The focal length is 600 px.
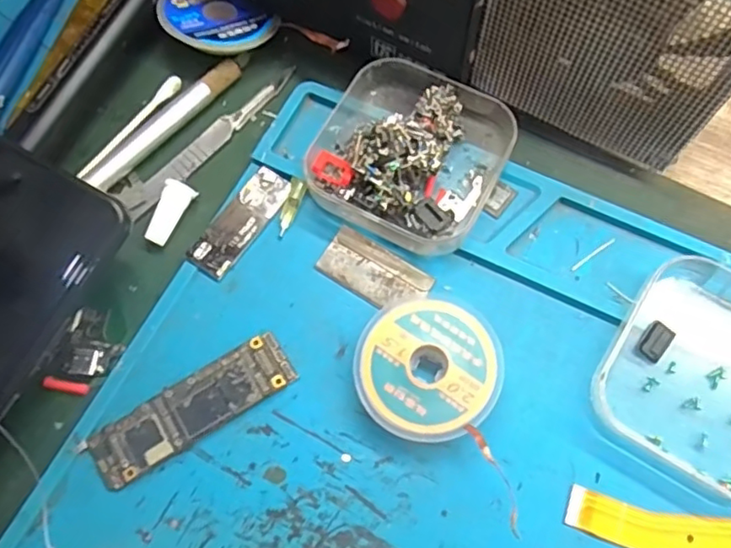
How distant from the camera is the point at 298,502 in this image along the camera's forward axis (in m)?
0.185

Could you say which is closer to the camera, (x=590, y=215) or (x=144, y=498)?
(x=144, y=498)

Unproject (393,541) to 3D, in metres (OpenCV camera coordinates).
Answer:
(0.009, 0.081, 0.180)

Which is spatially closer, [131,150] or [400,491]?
[400,491]

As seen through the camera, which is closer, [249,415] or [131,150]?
[249,415]

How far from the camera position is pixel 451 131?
21.2cm

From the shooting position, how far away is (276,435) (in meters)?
0.193

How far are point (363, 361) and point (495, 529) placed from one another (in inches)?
2.54

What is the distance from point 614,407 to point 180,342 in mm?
144

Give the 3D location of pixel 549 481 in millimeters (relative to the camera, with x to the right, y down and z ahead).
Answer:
(57, 65, 183)

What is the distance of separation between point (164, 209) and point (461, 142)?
110mm

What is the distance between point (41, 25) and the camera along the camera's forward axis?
0.246 metres

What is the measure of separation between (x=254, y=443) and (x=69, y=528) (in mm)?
58

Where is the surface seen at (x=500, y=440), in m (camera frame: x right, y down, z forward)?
(0.043, 0.053, 0.189)

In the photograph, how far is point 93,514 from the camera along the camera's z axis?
0.186 metres

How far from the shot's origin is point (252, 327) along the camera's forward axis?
206 mm

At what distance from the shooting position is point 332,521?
183mm

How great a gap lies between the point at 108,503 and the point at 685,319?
193mm

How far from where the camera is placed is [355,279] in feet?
0.687

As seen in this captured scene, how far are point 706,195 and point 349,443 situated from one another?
6.41 inches

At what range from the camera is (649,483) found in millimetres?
181
